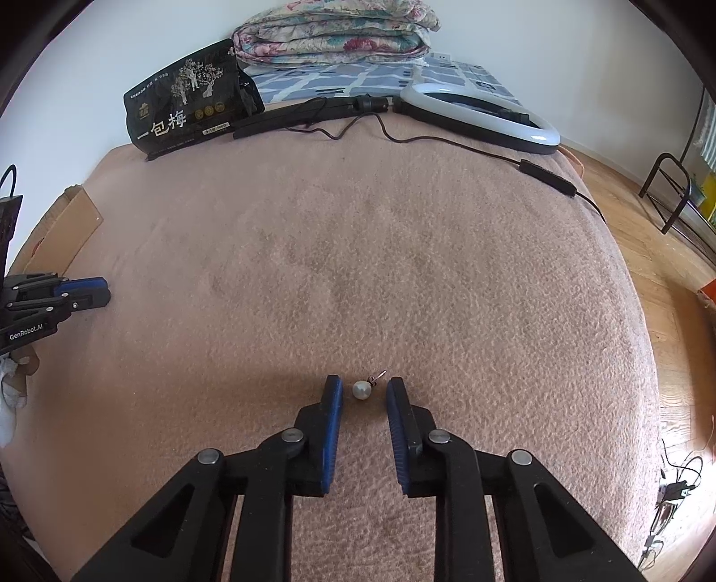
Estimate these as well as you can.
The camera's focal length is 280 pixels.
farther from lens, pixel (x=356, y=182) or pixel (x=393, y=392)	Pixel (x=356, y=182)
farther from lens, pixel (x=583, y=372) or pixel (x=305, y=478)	Pixel (x=583, y=372)
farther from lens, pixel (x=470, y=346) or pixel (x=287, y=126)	Pixel (x=287, y=126)
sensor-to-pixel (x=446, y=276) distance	0.156 m
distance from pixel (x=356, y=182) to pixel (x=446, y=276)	0.115 m
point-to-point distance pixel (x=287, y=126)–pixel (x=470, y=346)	0.340 m
